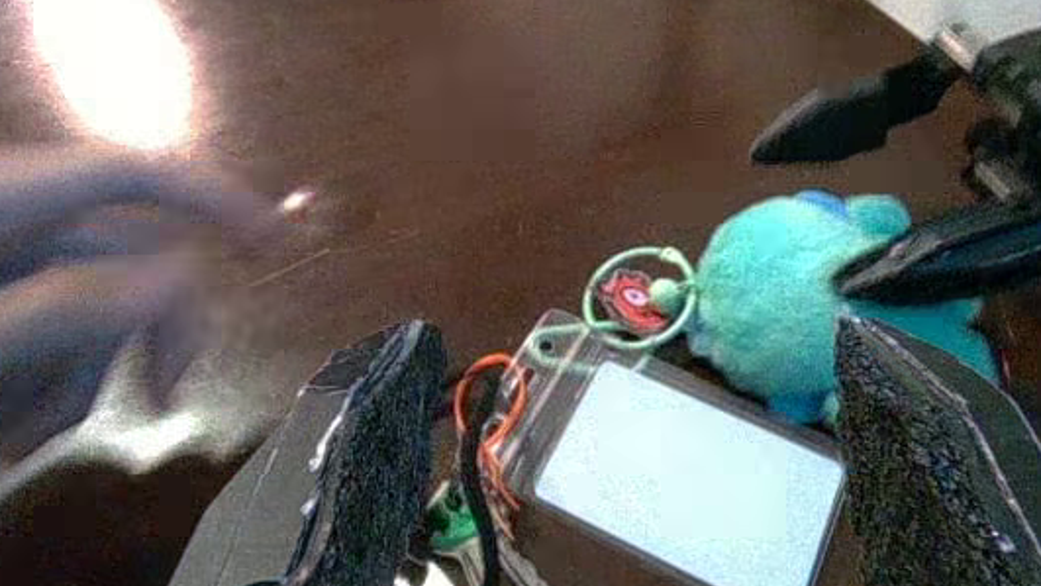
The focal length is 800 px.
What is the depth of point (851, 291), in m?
0.233
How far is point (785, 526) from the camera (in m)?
0.218
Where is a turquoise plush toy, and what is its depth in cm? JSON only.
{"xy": [759, 318], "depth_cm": 24.4}
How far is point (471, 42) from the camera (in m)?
0.383
